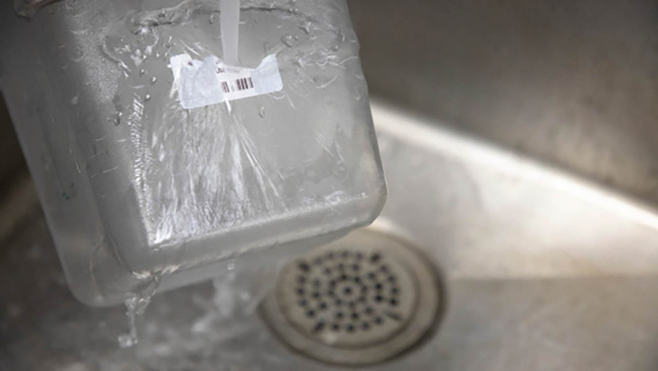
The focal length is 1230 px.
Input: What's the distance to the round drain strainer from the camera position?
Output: approx. 0.765 meters
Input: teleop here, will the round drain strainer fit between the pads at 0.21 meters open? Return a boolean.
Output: true
